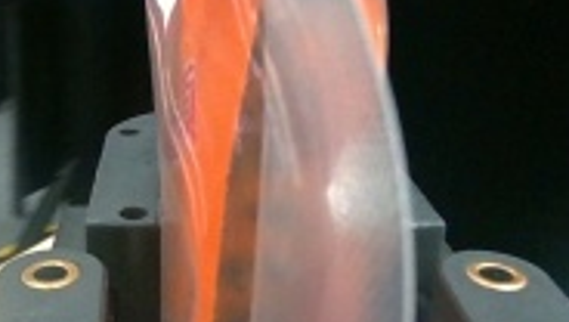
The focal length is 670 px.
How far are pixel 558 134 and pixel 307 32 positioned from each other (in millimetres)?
1086

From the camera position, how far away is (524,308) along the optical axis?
7.4 cm

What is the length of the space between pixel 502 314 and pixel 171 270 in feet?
0.124

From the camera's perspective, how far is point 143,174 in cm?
9.6

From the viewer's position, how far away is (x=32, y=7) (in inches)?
54.82

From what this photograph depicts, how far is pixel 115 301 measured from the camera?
0.274 feet

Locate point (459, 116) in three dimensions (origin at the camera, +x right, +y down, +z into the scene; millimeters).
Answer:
(276, -71, 1135)

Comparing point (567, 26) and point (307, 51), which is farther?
point (567, 26)

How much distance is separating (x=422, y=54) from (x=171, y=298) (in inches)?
43.34

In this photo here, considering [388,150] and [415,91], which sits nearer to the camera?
[388,150]

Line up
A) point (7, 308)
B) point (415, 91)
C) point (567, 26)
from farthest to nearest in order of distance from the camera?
point (415, 91)
point (567, 26)
point (7, 308)

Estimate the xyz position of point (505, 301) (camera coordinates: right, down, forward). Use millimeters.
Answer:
(23, 15, 75)

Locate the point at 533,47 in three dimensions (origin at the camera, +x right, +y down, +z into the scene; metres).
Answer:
(0.367, -0.167, 1.069)

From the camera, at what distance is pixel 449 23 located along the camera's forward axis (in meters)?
1.112

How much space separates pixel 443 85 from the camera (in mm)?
1137

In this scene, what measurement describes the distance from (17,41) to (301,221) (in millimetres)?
1483

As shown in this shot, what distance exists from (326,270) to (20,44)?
1.488 m

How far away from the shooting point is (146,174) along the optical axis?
96 millimetres

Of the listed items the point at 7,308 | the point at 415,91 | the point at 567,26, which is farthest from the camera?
the point at 415,91

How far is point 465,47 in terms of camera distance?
1109 mm

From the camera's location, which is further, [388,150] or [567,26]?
[567,26]

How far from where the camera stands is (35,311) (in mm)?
67
